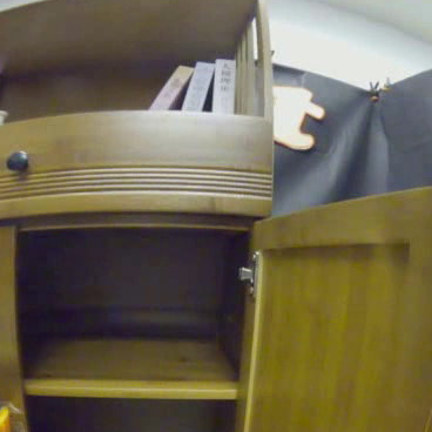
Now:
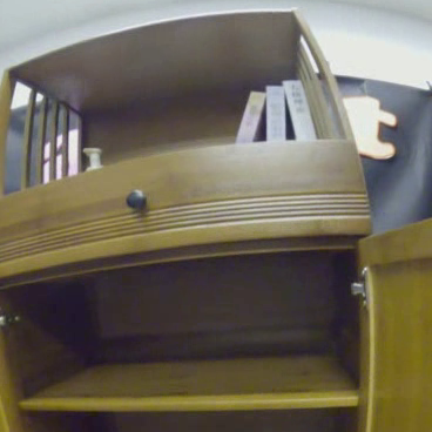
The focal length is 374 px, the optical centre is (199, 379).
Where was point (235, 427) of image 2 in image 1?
[108, 414]
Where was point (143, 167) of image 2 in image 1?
[36, 128]
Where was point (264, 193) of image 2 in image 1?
[161, 163]
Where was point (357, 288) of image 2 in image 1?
[245, 273]
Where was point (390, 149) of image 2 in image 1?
[309, 141]
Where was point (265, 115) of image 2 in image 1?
[187, 89]
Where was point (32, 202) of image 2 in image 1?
out of view
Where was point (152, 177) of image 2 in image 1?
[42, 139]
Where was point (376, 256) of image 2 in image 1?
[271, 240]
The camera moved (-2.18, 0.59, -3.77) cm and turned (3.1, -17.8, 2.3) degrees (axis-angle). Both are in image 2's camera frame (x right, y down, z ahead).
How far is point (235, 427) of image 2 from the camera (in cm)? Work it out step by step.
Match in image 1: (108, 414)
Lens distortion: too large to triangulate
Depth ≈ 81.1 cm
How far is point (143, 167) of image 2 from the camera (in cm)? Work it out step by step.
Match in image 1: (36, 128)
Lens distortion: too large to triangulate
Depth ≈ 41.6 cm
